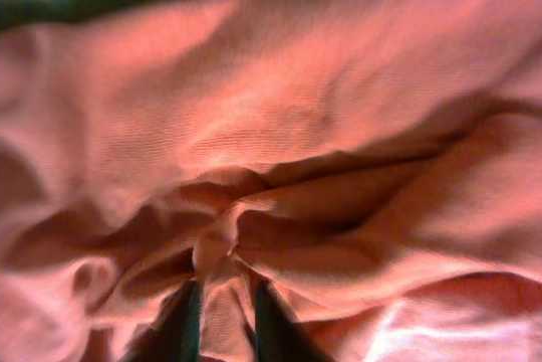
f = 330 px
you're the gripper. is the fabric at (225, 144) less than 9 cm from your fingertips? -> Yes
